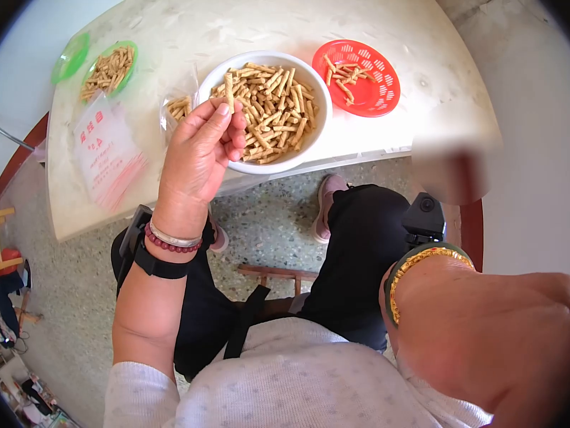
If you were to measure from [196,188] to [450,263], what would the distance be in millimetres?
212

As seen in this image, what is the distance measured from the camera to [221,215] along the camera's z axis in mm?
778

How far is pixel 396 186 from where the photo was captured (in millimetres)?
845

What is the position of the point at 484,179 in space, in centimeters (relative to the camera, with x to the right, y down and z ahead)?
(93.3, -16.9, 69.5)

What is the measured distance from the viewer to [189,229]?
0.213 m

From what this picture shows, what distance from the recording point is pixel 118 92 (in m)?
0.283

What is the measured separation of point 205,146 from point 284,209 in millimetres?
616

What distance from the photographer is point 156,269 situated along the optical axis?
0.651 feet

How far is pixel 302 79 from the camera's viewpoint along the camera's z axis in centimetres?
30.2

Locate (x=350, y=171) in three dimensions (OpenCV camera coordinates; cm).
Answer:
(25.3, -16.8, 81.9)

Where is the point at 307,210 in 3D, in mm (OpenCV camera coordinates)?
(83, -12, 807)

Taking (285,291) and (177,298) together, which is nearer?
(177,298)

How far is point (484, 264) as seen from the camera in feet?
2.414

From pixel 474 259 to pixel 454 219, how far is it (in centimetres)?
24.9

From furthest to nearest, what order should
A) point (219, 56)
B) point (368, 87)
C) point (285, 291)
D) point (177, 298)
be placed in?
point (285, 291), point (368, 87), point (219, 56), point (177, 298)

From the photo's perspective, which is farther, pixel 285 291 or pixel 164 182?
pixel 285 291

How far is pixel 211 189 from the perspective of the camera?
22.3 cm

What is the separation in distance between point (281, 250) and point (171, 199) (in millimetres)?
640

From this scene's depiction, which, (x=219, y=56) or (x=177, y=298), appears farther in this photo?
(x=219, y=56)

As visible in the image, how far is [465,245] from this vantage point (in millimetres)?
904

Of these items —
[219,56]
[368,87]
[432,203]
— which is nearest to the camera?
[432,203]

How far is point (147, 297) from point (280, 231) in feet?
2.033

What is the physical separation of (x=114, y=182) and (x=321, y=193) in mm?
654
